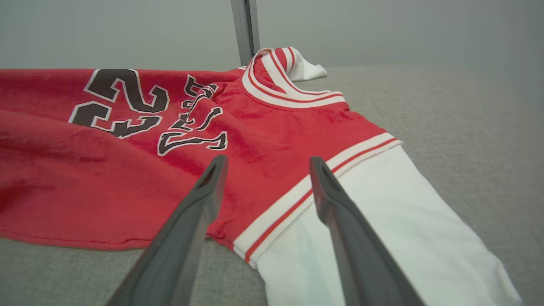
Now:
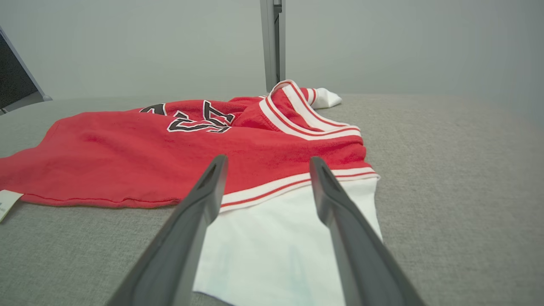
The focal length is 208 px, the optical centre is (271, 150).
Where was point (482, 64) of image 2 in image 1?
[458, 33]
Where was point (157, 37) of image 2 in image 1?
[117, 18]
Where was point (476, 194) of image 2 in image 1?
[451, 161]
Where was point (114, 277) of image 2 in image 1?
[55, 280]
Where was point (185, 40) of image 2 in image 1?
[148, 20]
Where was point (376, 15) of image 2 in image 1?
out of view
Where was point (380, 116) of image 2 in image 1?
[353, 88]
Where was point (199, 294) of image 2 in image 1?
hidden
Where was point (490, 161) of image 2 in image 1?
[466, 126]
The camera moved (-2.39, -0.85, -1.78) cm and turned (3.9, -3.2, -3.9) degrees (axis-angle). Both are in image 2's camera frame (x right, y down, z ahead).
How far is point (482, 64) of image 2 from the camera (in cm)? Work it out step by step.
Match in image 1: (458, 33)
Lens distortion: too large to triangulate
Depth ≈ 54.2 cm
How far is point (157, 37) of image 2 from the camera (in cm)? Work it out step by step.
Match in image 1: (117, 18)
Lens distortion: small
Corrected for the turn = (117, 18) rotated by (-3.9, 3.2, 3.9) degrees = (148, 32)
Shift in x = 148 − 157 = -9 px, too small to triangulate
Depth ≈ 63.6 cm
